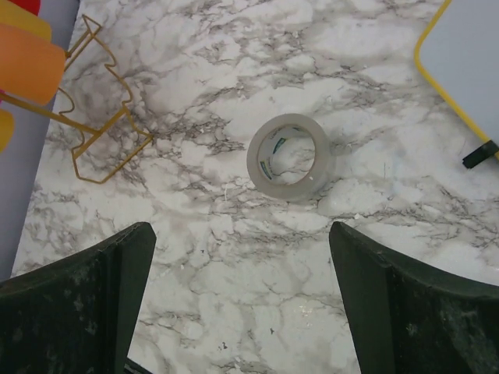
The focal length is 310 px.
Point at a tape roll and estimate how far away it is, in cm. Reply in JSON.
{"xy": [283, 128], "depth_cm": 39.9}
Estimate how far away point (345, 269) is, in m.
0.123
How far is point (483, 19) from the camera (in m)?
0.277
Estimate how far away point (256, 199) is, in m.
0.443
